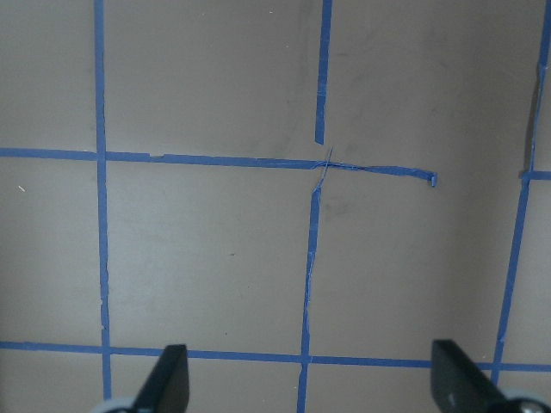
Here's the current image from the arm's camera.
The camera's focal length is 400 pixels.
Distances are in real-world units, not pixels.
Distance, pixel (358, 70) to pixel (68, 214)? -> 36.8 cm
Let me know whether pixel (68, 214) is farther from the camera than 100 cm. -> Nope
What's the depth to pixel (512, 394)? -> 50.4 cm
